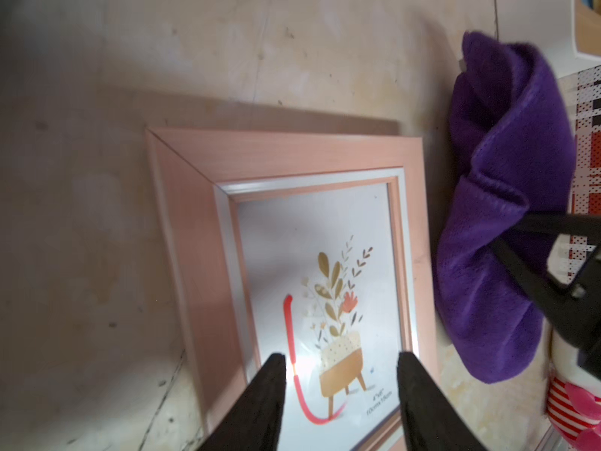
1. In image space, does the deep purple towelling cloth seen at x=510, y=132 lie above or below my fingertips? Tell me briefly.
In the image, the deep purple towelling cloth seen at x=510, y=132 is above the fingertips.
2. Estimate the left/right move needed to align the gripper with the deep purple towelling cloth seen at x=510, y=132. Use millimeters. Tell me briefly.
About 98 mm right.
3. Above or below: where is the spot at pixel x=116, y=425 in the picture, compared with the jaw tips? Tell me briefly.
In the picture, the spot at pixel x=116, y=425 is below the jaw tips.
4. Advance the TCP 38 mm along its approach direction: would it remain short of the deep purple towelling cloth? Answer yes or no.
yes
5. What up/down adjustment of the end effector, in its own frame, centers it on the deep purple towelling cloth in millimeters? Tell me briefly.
Just 67 mm up.
